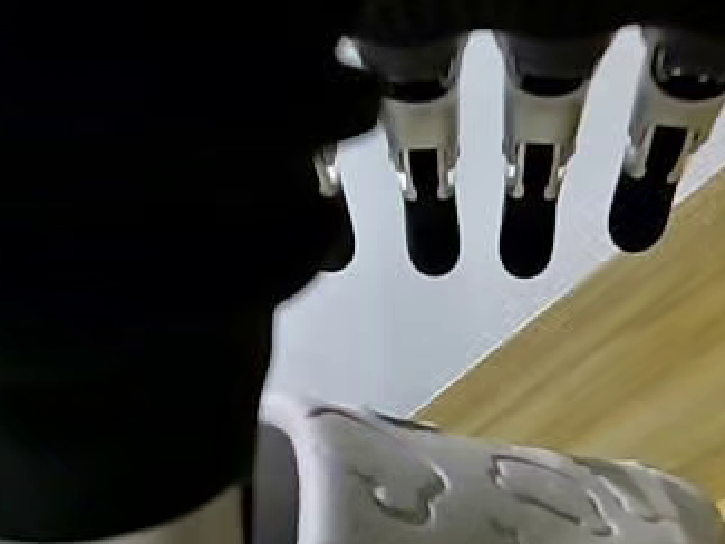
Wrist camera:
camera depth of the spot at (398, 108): 145 mm
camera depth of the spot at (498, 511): 112 mm
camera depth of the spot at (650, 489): 131 mm
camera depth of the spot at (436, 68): 135 mm
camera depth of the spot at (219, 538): 66 mm
